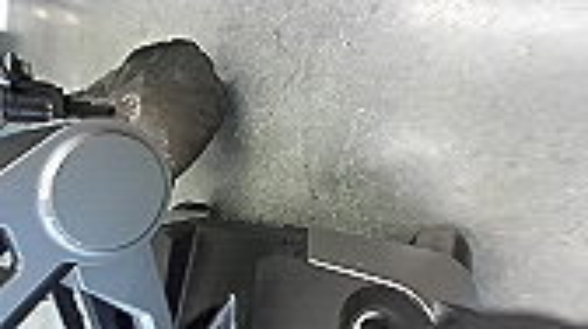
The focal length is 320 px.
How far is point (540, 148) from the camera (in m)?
0.465
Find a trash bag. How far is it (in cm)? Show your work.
Position in the image: (162, 89)
Edge pixels: (123, 63), (215, 132)
Size in pixels = sqrt((215 - 123)^2 + (132 - 63)^2) = 115 px
Actual size ≈ 22.9 cm
Depth = focal length * actual size / size in pixels = 320 * 22.9 / 115 = 63.7 cm
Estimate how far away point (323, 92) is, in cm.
66.7
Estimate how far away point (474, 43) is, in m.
0.519
